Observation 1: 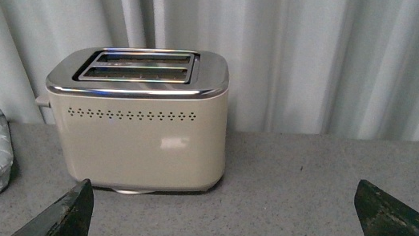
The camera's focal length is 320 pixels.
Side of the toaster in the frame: left.
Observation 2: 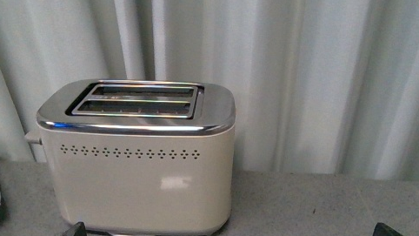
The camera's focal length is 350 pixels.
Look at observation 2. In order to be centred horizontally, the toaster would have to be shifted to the right.
